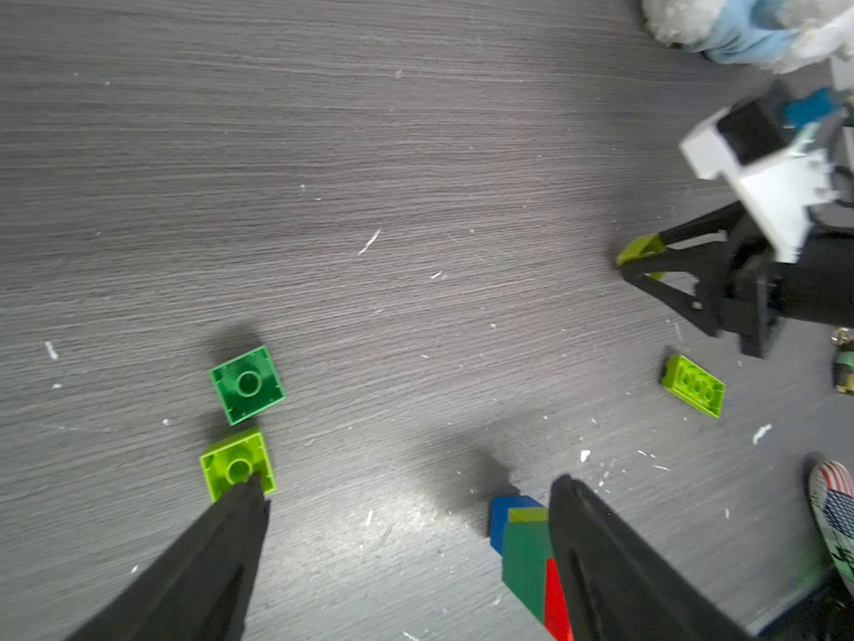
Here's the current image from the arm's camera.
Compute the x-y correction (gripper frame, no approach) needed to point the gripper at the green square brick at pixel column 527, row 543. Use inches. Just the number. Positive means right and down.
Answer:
[2.9, 5.1]
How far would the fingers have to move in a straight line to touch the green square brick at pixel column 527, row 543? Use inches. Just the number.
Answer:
6.4
